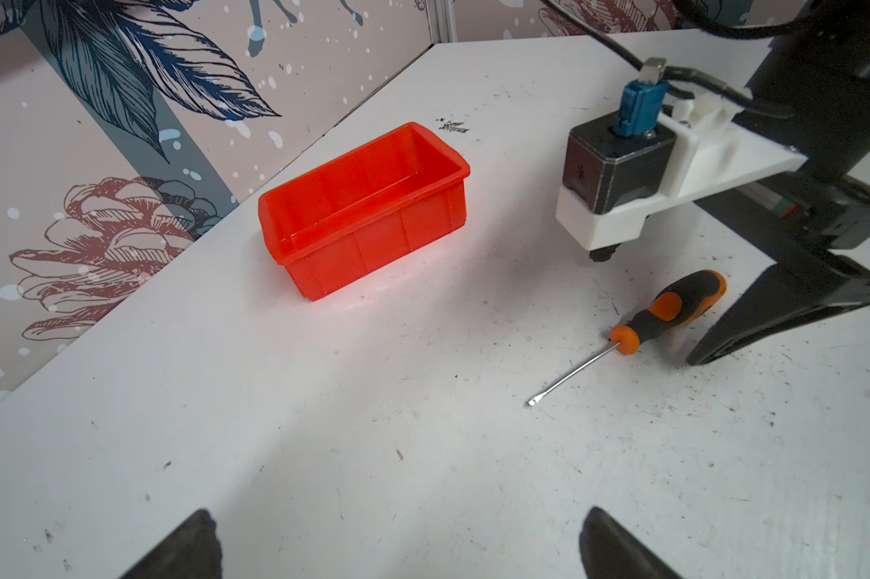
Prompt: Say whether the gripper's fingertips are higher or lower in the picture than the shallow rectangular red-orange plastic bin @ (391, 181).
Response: In the picture, the gripper's fingertips appear lower than the shallow rectangular red-orange plastic bin @ (391, 181).

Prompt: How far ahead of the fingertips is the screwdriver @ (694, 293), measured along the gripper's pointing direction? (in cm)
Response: 15.6 cm or so.

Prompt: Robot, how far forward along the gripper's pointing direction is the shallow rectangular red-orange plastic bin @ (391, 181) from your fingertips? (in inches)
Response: About 15.9 in.

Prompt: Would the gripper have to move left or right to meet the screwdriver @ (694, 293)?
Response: Right, judging by the image.

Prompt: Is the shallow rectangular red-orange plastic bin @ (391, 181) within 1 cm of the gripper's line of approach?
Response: no

